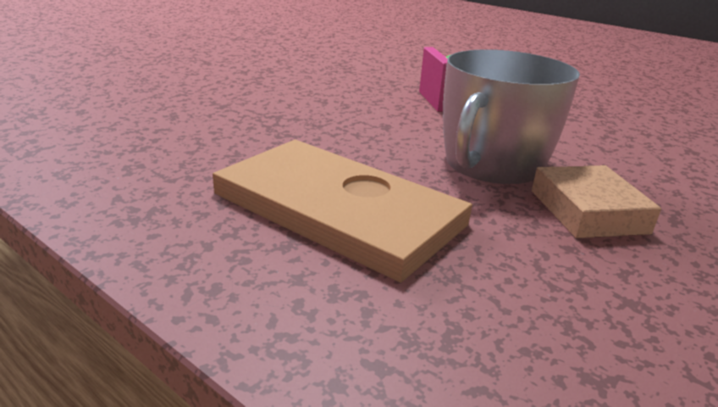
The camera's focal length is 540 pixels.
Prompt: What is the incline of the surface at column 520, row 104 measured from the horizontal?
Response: 88 degrees

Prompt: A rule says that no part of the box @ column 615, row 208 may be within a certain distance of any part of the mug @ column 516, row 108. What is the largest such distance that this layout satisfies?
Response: 0.4 inches

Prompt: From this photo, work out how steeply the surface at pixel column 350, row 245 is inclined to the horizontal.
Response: 90 degrees

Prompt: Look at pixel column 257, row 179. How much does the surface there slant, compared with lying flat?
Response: 0 degrees

